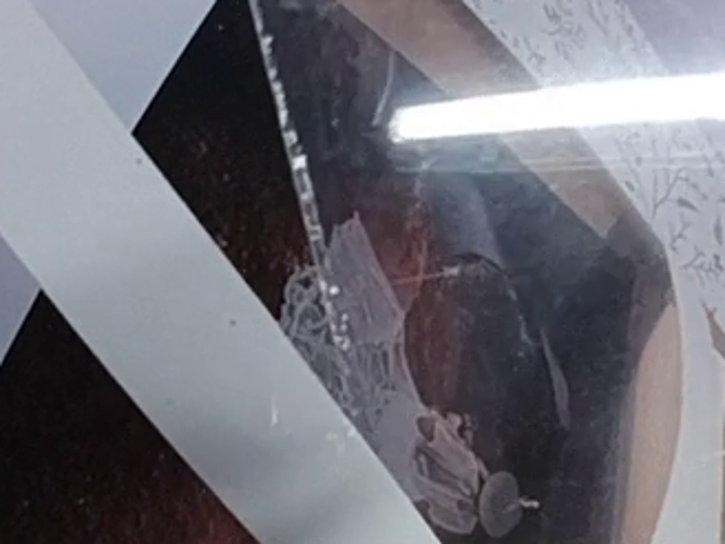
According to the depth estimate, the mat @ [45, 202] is 11 cm from the camera.
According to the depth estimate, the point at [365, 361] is 23 cm from the camera.
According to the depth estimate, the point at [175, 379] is 12 cm from the camera.
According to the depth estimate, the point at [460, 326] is 27 cm from the camera.
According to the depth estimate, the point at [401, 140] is 28 cm from the camera.
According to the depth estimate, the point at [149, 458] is 17 cm from the camera.
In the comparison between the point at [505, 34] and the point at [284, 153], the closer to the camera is the point at [284, 153].
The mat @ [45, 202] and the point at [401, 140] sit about 19 cm from each other.
